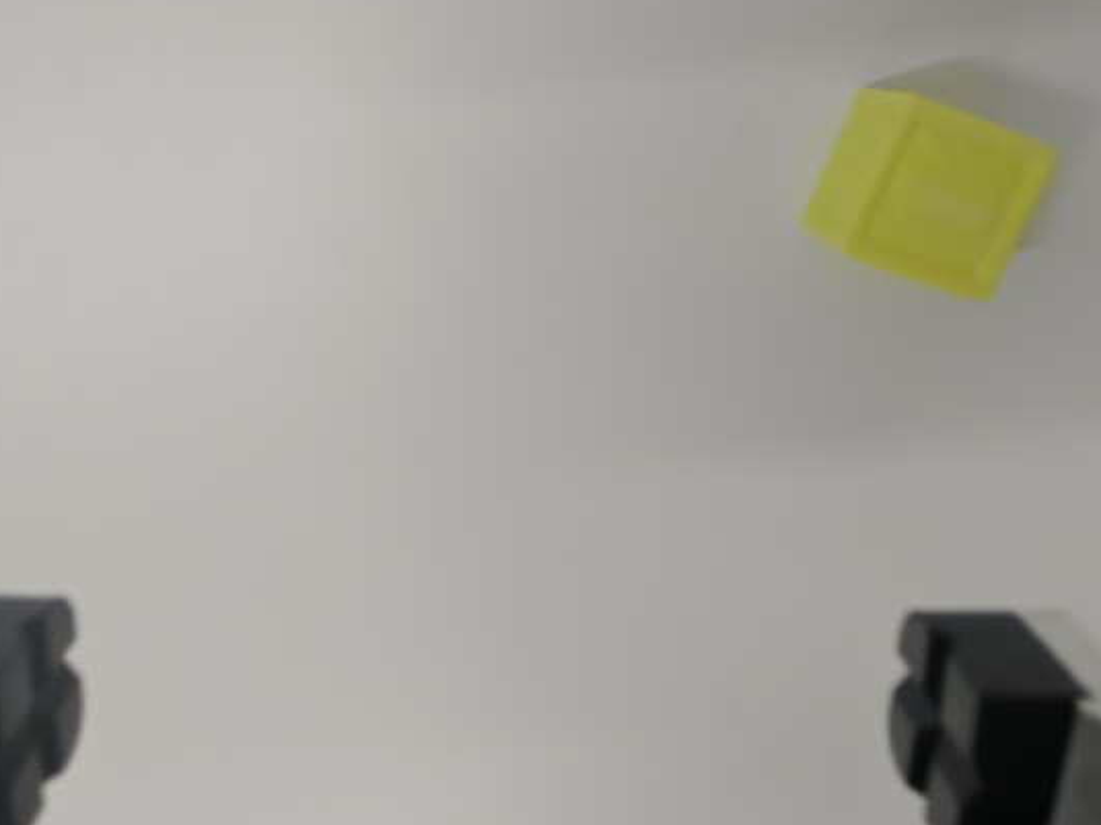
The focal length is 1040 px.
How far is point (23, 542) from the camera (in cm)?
44.4
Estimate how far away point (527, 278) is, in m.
0.406
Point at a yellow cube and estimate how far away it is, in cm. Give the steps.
Position in the image: (929, 192)
Endpoints: (834, 153), (1020, 230)
Apparent size = √((1020 - 834)² + (230 - 153)²) = 201 px
Actual size ≈ 6.7 cm
Distance from the camera = focal length × actual size / apparent size = 1040 × 6.7 / 201 = 34.7 cm
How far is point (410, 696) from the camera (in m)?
0.461
